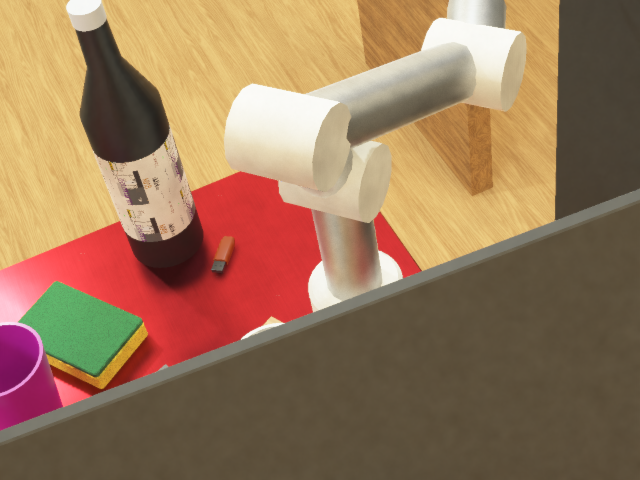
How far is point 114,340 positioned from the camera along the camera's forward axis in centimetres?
107.6

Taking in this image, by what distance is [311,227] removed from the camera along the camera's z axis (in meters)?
1.172

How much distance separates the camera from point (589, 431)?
67.8 centimetres

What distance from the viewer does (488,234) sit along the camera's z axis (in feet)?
7.832

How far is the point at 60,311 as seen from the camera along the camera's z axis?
3.639 feet

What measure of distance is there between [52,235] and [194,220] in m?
1.486

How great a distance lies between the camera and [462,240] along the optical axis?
2386 millimetres

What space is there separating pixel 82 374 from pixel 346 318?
1.968 ft

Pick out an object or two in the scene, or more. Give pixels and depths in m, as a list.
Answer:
- bottle (134, 146): 1.040 m
- sponge (84, 333): 1.087 m

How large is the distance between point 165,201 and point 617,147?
1.742 ft

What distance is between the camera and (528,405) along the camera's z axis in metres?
0.633

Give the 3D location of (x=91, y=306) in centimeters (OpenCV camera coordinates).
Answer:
(-22.1, 6.4, 110.8)

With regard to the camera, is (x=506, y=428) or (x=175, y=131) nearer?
(x=506, y=428)

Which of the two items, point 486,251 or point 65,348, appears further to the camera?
point 65,348

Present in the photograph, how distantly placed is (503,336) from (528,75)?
86.62 inches

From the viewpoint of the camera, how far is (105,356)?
106.5 centimetres

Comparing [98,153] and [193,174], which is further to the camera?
[193,174]

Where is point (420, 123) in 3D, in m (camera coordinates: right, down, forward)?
(0.227, -0.263, 2.590)
